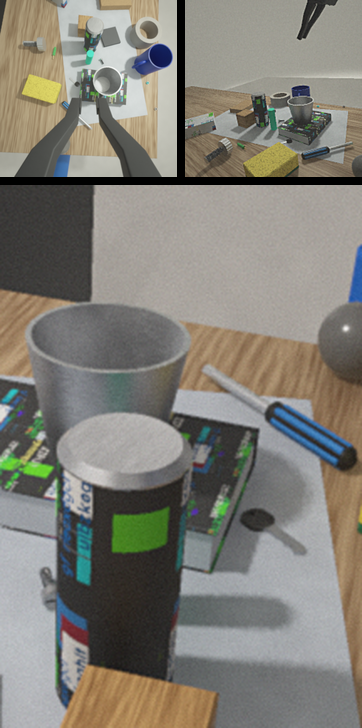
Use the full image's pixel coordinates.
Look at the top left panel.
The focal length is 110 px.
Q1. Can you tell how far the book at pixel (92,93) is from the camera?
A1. The depth is 39.3 cm.

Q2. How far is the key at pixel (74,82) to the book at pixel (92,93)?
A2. Close to 8.3 cm.

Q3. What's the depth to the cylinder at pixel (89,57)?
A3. Looks like 35.5 cm.

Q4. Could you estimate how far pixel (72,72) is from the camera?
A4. I'd estimate 42.1 cm.

